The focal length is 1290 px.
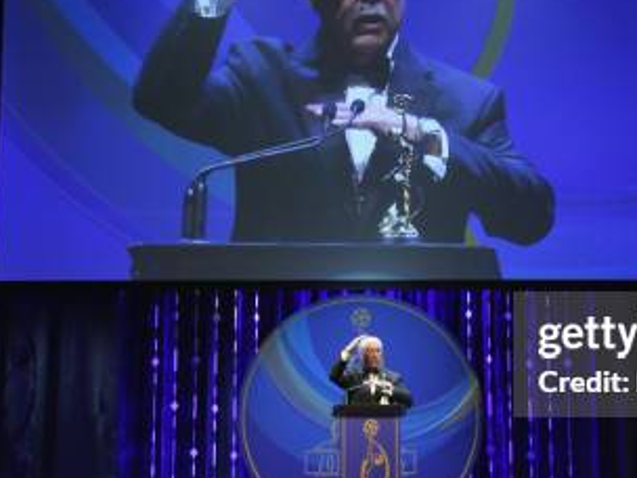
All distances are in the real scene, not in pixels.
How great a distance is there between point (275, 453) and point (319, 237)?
126 cm

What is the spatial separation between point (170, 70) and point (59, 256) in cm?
119

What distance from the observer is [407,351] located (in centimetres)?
734

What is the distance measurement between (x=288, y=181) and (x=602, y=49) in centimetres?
191

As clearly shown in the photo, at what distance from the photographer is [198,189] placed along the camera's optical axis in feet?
23.3

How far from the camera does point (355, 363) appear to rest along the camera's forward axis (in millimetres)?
6159

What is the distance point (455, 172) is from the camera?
23.0 ft

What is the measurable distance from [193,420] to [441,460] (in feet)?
4.72

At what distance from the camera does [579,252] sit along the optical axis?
6.96 meters

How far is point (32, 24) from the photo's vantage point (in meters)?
7.24

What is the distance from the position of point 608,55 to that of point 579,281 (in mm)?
1290

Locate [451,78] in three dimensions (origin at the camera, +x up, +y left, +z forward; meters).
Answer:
(0.89, -0.74, 7.12)

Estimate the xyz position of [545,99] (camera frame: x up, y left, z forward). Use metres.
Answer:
(0.78, -1.27, 7.11)

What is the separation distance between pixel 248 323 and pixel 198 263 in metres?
0.73

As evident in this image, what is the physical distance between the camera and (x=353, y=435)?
19.5 feet

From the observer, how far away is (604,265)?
273 inches

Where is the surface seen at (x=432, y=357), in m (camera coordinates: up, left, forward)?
(-0.68, -0.65, 7.35)

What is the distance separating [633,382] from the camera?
747 centimetres
